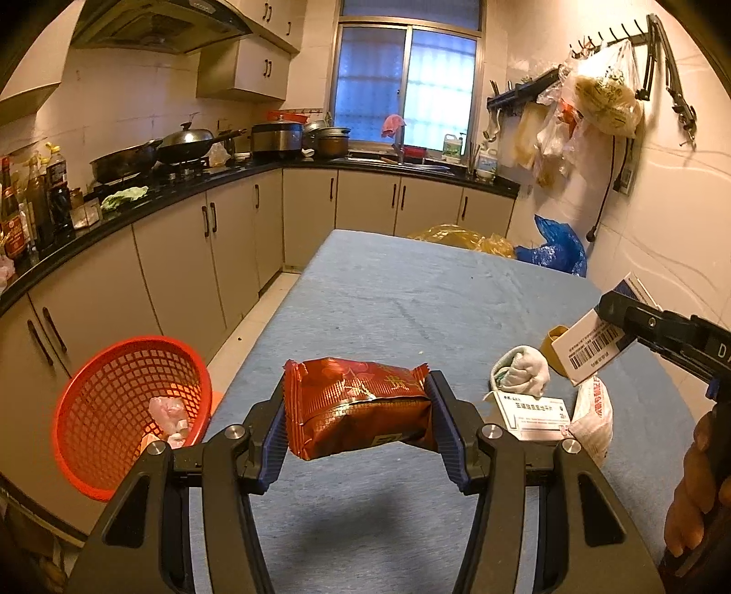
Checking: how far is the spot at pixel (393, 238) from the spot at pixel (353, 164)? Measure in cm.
112 cm
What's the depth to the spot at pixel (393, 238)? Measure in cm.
61 cm
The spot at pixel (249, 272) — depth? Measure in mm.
1427 mm
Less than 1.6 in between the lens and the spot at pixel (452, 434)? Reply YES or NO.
NO
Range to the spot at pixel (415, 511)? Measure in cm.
16 cm
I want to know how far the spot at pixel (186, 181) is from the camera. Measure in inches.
34 in
